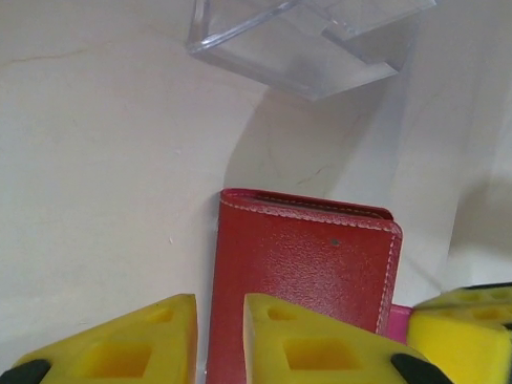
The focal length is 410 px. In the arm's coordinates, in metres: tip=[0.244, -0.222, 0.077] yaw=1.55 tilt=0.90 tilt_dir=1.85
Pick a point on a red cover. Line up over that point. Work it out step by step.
Red cover: at (321, 255)
Where the gripper would land: (72, 245)
Error right in the image ≈ 0.076 m
Error up in the image ≈ -0.017 m
Image right, in the arm's axes = (cos(yaw), sin(yaw)) = (cos(1.55), sin(1.55)) = (0.021, 1.000)
Image up, in the arm's axes = (-sin(yaw), cos(yaw)) = (-1.000, 0.021)
Move = error right · image right + error up · image up = 0.076 · (0.021, 1.000) + (-0.017) · (-1.000, 0.021) = (0.019, 0.076) m
Target = tip + move = (0.244, -0.222) + (0.019, 0.076) = (0.263, -0.146) m
Distance to move = √(0.019² + 0.076²) = 0.078 m
Lined up before moving (within 0.02 m)? 0.078 ≥ 0.02, so no
